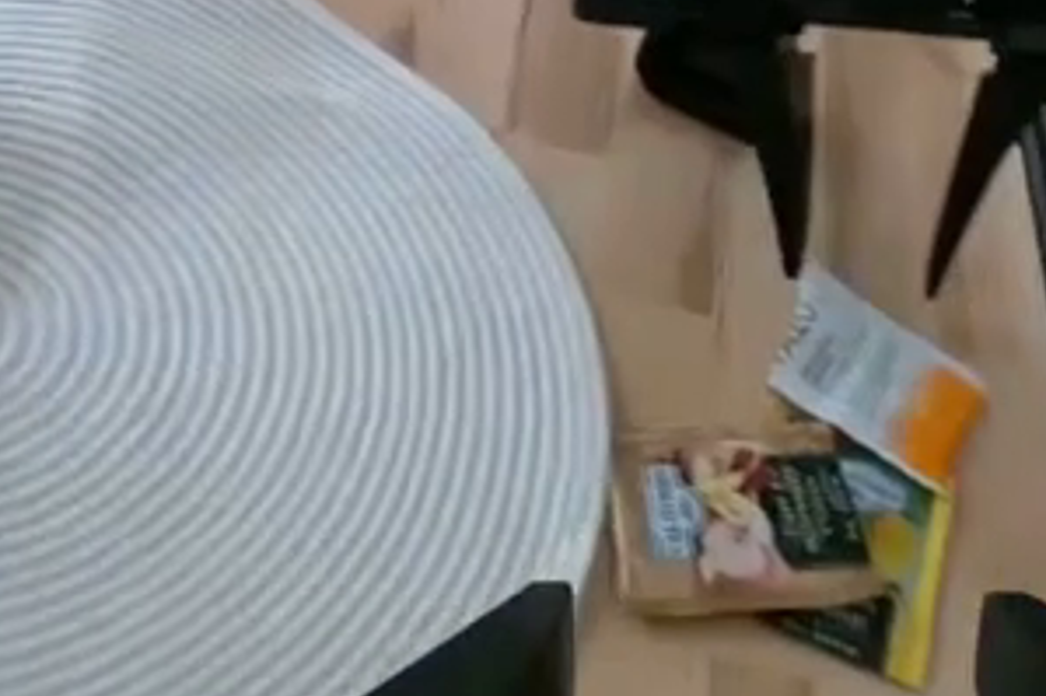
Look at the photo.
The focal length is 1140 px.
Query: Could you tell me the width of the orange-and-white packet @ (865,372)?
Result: 70 mm
